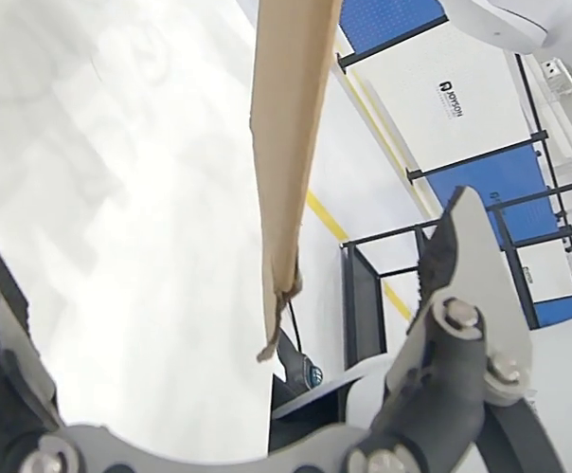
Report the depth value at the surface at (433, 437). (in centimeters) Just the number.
7.2
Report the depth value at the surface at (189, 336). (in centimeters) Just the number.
35.9
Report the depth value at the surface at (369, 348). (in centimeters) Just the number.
223.8
